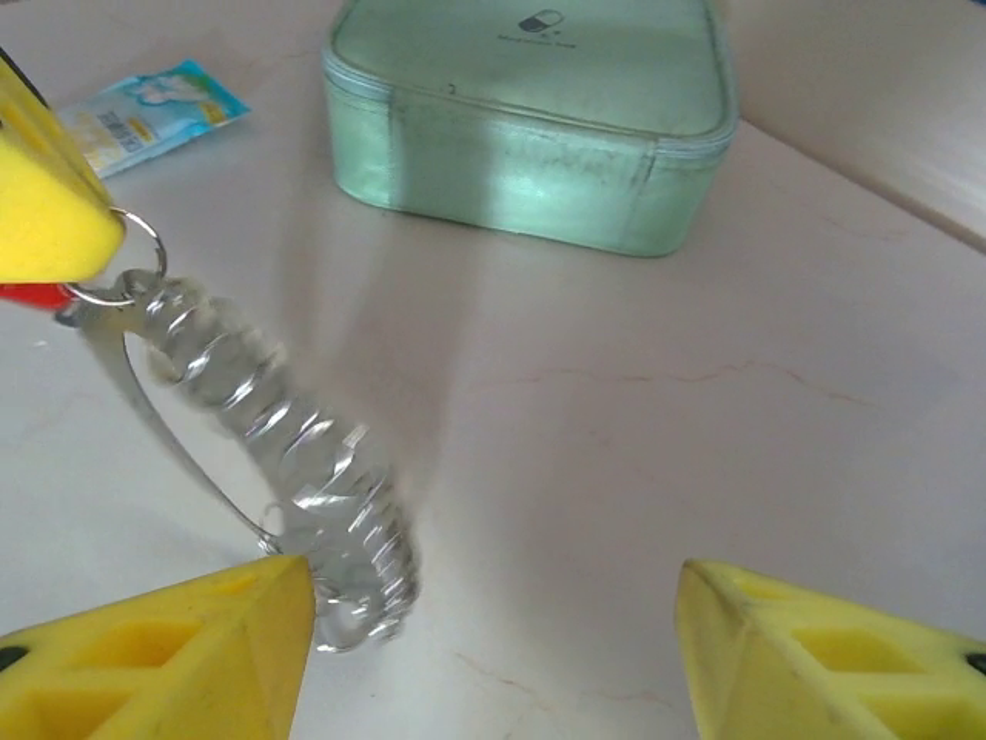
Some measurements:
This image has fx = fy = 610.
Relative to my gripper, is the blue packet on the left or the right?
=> Left
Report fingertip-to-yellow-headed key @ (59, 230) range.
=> 11.2cm
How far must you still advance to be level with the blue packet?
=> 37.0cm
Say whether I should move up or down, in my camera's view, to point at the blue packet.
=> Up
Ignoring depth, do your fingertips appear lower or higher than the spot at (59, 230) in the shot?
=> Lower
